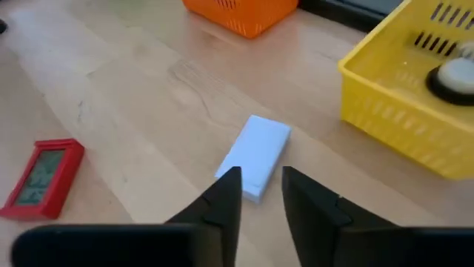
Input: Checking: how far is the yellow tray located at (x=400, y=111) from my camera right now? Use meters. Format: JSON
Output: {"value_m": 0.15}
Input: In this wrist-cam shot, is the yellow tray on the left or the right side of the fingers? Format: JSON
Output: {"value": "right"}
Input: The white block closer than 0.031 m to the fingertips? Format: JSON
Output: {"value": false}
